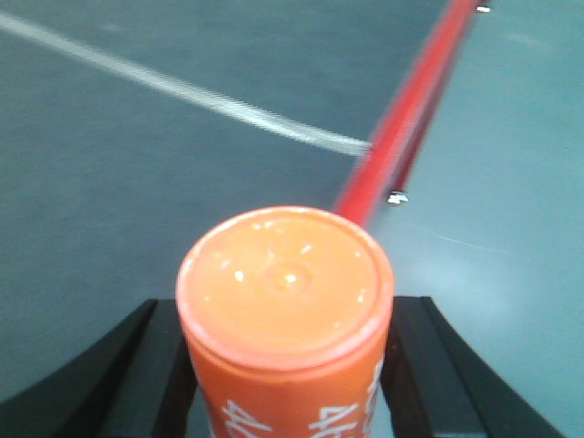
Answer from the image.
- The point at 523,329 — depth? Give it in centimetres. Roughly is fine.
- 148 cm
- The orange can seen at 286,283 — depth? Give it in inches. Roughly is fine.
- 4 in
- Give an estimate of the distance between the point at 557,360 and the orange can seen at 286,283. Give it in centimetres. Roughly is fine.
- 166 cm
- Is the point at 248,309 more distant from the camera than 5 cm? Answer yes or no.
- yes
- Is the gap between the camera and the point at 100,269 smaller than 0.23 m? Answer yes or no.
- no
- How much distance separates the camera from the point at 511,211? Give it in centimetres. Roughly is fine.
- 168 cm
